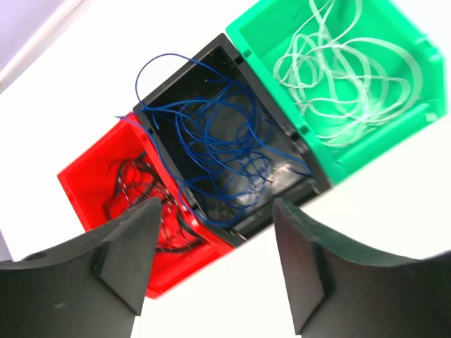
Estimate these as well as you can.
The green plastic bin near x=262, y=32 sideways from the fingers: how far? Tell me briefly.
About 4.1 cm right, I think.
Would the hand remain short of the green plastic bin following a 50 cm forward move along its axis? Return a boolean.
False
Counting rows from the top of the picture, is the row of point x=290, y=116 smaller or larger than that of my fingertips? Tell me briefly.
The row number is smaller for point x=290, y=116.
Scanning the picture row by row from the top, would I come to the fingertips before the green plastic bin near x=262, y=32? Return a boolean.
False.
